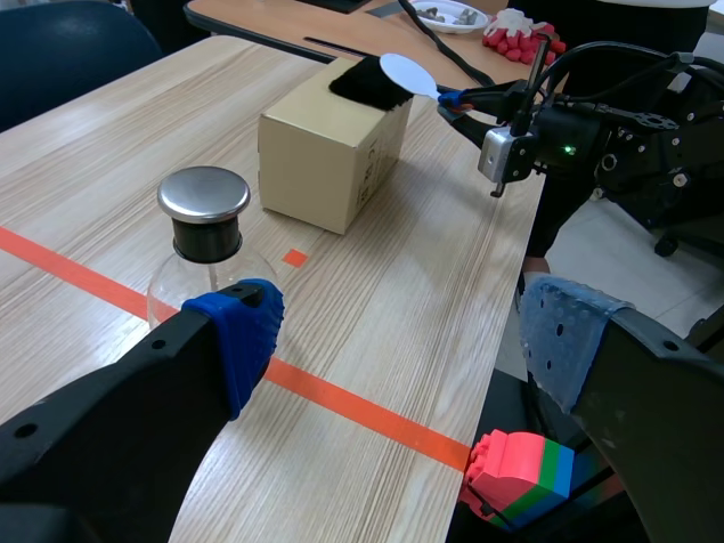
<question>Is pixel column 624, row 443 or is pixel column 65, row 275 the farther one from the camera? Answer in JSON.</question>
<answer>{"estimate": "pixel column 65, row 275"}</answer>
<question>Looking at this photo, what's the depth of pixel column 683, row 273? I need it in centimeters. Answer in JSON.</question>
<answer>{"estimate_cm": 158.6}</answer>
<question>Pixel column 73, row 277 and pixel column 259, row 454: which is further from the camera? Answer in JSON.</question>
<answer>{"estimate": "pixel column 73, row 277"}</answer>
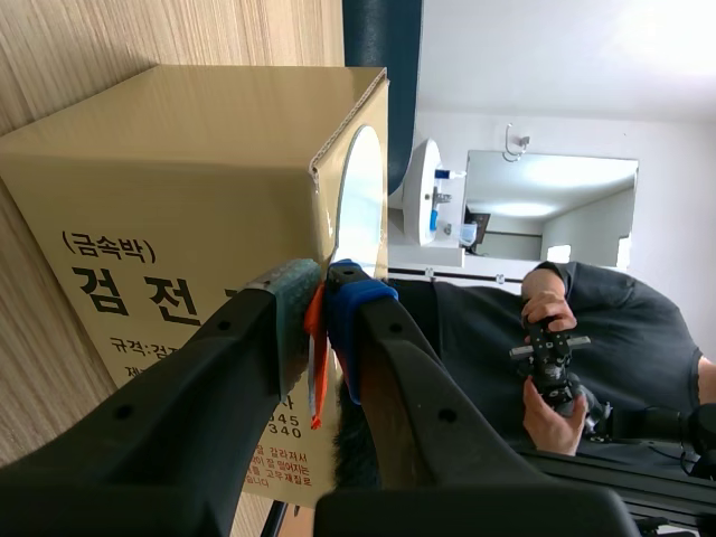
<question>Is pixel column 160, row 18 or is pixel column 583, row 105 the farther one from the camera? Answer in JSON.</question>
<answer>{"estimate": "pixel column 583, row 105"}</answer>
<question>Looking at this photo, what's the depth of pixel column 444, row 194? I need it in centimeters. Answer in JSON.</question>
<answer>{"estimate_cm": 243.4}</answer>
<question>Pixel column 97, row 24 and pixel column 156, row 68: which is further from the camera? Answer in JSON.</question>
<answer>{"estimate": "pixel column 156, row 68"}</answer>
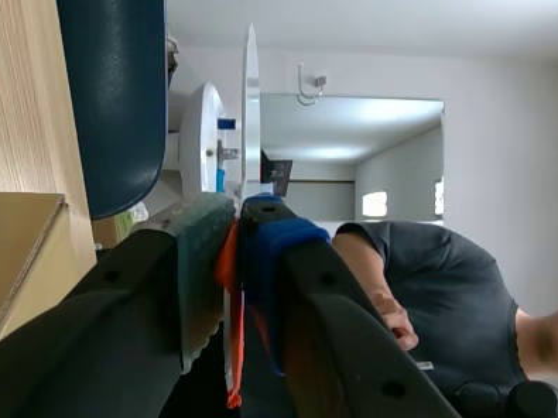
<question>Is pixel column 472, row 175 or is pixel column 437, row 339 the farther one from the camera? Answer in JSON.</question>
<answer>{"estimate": "pixel column 472, row 175"}</answer>
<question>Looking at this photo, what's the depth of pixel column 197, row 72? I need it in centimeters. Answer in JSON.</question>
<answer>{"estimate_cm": 256.9}</answer>
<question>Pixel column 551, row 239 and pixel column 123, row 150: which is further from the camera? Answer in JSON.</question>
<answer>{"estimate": "pixel column 551, row 239"}</answer>
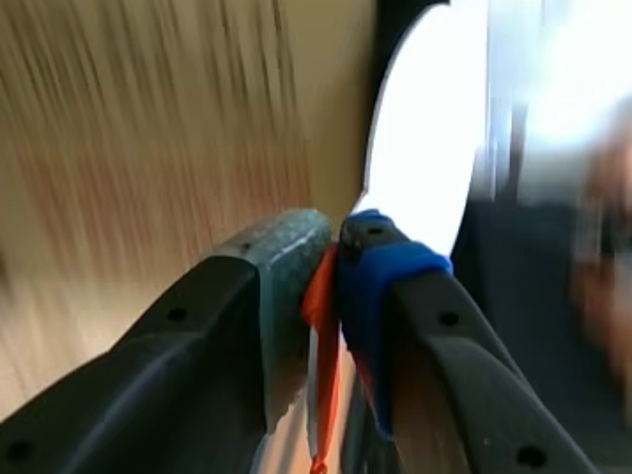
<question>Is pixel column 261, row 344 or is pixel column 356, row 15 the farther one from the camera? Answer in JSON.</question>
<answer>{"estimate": "pixel column 356, row 15"}</answer>
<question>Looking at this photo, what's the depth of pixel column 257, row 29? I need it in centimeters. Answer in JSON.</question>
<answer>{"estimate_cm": 13.2}</answer>
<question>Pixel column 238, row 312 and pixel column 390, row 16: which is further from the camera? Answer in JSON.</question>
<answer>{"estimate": "pixel column 390, row 16"}</answer>
